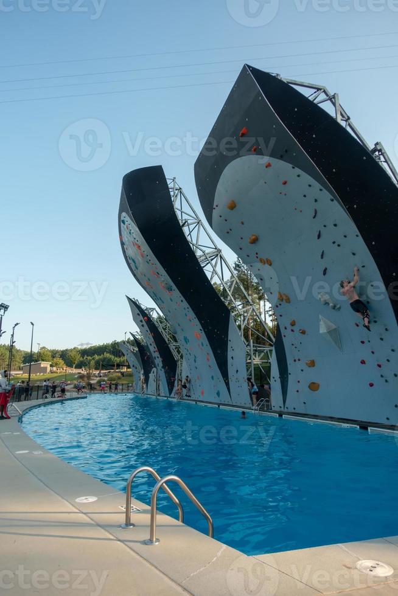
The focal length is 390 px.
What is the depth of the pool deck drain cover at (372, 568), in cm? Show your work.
Opposite edges: (355, 563), (393, 573)
True size ≈ 23.1 cm
Apparent size = √((393 - 355)² + (573 - 563)²) = 39 px
Distance from the camera = focal length · true size / apparent size = 390 · 23.1 / 39 = 231.0 cm
